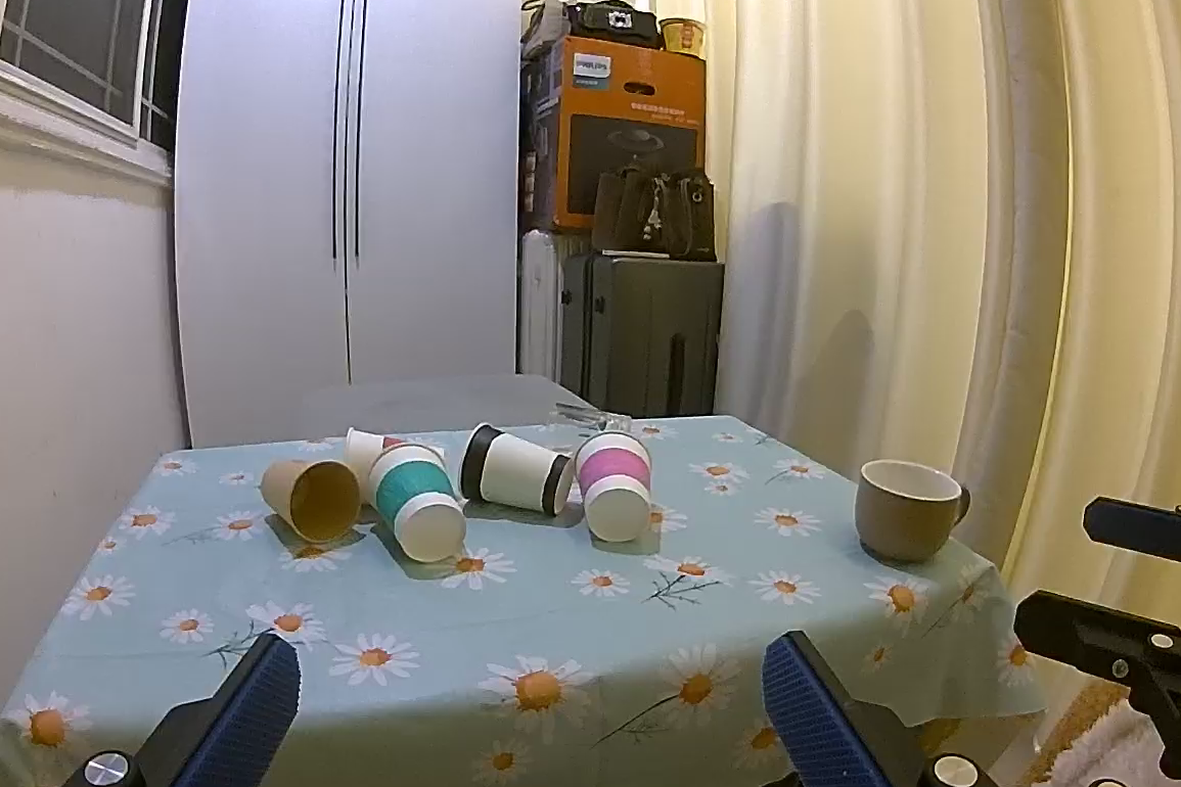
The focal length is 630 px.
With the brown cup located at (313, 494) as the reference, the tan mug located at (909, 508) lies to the right in the picture.
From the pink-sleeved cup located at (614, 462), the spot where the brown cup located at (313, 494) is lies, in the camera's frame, 10.0 in left, 1.1 in down and 1.4 in back.
